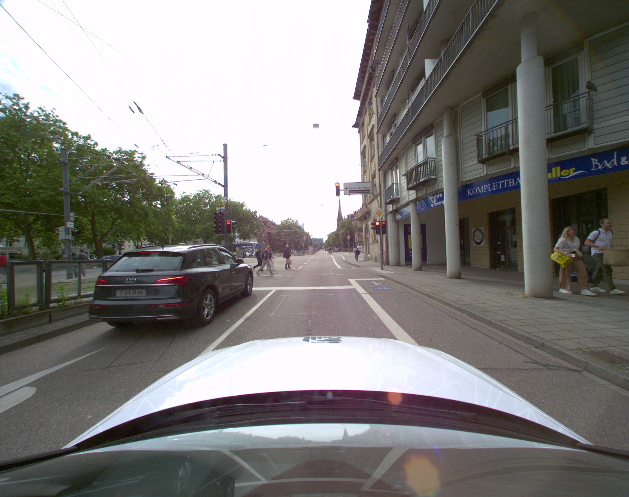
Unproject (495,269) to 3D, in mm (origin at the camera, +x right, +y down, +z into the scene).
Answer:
(9011, 1124, 11988)

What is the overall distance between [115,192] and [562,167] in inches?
1738

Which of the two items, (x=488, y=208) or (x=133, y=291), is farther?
(x=488, y=208)

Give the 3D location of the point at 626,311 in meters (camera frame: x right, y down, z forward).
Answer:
(5.75, 1.20, 4.40)

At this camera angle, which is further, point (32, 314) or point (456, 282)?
point (456, 282)

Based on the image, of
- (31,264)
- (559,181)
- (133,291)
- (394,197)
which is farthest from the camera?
(394,197)

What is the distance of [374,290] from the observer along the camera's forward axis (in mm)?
7949

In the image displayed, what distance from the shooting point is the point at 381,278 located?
35.3ft

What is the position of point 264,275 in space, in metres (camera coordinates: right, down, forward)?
(-3.04, 1.56, 13.07)

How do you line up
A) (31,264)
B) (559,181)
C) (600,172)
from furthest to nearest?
(559,181) > (600,172) > (31,264)

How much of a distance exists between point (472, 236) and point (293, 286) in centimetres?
1137

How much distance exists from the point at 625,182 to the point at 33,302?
580 inches

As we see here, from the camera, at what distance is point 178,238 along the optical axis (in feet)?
250

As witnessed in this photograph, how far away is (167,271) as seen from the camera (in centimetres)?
413

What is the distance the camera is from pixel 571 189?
8.37 m

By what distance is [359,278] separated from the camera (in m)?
11.0

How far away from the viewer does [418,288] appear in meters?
7.61

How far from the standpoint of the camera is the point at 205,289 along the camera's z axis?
480 centimetres

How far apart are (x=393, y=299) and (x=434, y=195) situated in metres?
7.00

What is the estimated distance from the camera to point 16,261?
4180 mm

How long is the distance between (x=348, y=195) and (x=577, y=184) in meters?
9.87

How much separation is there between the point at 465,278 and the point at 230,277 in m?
8.67

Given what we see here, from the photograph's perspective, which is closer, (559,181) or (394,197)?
(559,181)
